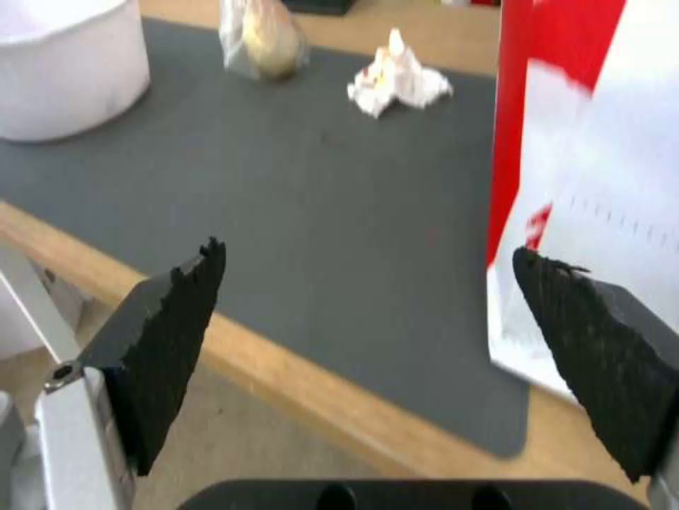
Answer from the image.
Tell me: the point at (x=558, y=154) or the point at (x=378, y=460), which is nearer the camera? the point at (x=558, y=154)
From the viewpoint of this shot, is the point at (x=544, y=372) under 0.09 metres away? nope
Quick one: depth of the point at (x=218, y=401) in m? 1.008 metres
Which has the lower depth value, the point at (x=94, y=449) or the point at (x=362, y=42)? the point at (x=94, y=449)
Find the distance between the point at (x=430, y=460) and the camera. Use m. 0.197 metres
